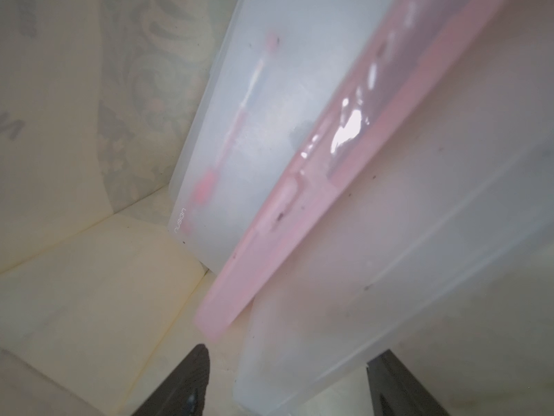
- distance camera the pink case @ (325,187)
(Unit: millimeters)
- 75 mm.
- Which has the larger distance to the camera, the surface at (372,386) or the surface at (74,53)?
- The surface at (74,53).
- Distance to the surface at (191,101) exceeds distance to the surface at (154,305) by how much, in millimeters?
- 56 mm.
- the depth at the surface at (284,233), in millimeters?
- 85 mm.
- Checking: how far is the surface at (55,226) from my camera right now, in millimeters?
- 170 mm.
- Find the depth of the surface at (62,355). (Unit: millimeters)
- 121 mm.
